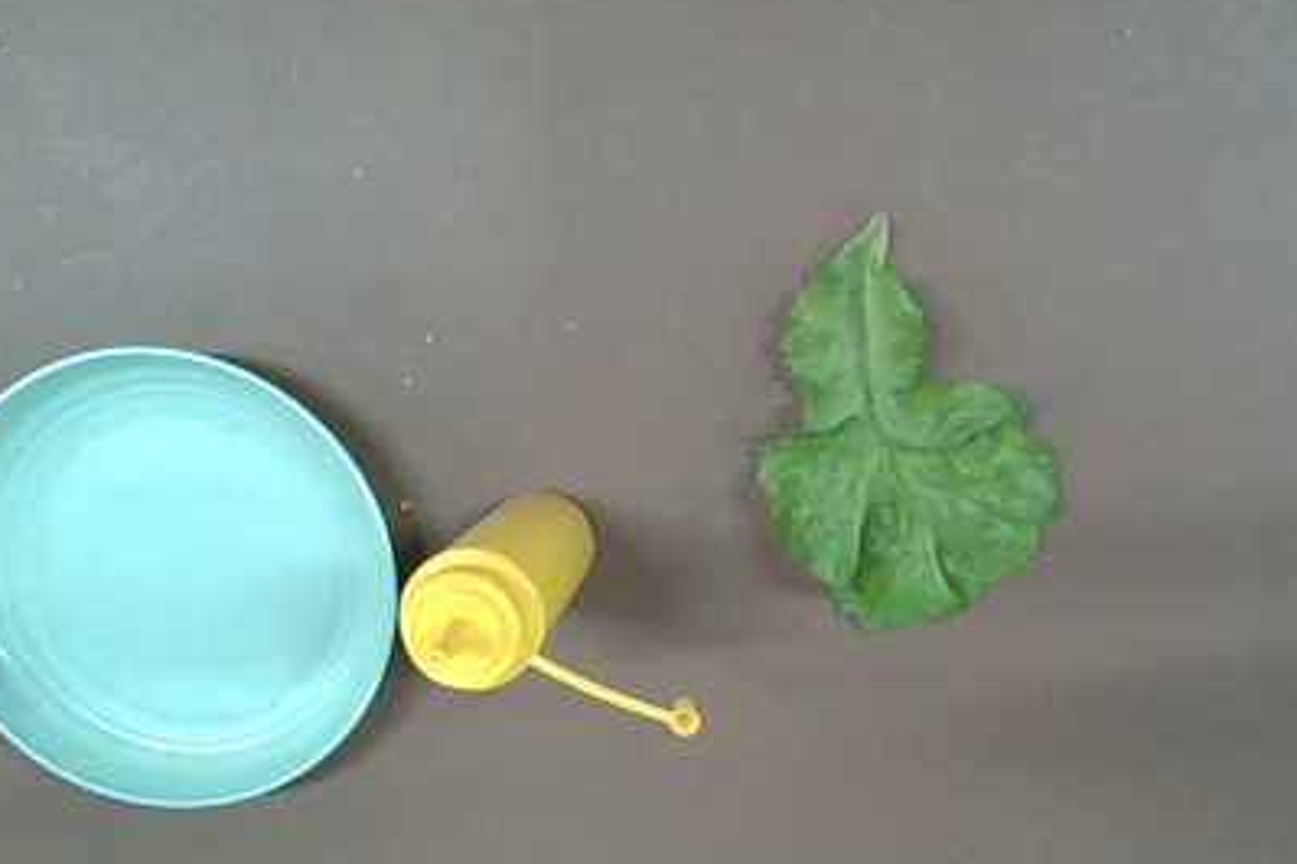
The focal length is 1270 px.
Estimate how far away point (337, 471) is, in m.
0.525
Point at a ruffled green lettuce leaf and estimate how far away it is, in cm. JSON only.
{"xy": [894, 441], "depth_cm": 52.9}
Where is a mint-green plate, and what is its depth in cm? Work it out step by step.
Pixel: (158, 572)
Edge pixels: (159, 350), (159, 806)
Size in pixels = 806 - 350 = 456 px
Physical size ≈ 19.7 cm
Distance = focal length × physical size / size in pixels = 1270 × 19.7 / 456 = 54.9 cm
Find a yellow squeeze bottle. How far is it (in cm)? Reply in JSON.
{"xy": [493, 601], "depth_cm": 39.9}
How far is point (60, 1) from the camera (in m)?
0.505
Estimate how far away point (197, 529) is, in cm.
54.2
